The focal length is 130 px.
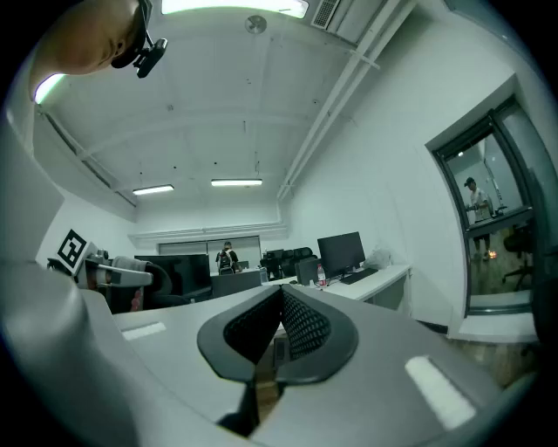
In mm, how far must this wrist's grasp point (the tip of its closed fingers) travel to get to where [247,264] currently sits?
4032

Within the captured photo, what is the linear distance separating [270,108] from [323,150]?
4.086 feet

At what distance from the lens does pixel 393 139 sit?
40.79 inches

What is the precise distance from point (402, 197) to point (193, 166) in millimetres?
3993

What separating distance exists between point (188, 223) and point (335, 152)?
4.336 meters

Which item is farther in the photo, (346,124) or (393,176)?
(346,124)

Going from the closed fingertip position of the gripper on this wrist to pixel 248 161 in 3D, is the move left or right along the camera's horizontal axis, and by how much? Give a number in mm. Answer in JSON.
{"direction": "left", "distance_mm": 798}

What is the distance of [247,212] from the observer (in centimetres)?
416.7

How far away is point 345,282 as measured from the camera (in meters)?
1.075

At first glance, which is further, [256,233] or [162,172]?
[256,233]

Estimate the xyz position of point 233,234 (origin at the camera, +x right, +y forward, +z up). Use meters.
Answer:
(-1.528, 4.022, -0.430)

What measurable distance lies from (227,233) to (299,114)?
3651mm

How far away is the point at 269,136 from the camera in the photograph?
248.2 centimetres

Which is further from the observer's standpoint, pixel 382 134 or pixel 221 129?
pixel 221 129

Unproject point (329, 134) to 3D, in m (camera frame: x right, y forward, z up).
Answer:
(0.874, 2.085, 1.592)

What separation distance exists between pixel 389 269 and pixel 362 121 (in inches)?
73.52

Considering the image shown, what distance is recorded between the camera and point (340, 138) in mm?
1845

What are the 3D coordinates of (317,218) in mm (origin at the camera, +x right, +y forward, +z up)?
(780, 2764, 47)

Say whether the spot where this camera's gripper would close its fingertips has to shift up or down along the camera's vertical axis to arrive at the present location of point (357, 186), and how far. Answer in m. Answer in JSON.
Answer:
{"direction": "up", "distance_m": 0.535}

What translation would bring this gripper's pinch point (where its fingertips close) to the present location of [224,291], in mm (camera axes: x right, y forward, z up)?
(-510, 954, -586)

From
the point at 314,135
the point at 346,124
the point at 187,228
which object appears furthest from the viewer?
the point at 187,228

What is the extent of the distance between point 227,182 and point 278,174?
1.486 meters

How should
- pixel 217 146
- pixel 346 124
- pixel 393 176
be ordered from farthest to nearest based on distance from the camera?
pixel 217 146 → pixel 346 124 → pixel 393 176

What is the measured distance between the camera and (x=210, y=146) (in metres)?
2.401

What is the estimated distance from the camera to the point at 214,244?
3997 millimetres

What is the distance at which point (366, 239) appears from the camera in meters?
1.591

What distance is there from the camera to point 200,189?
11.919ft
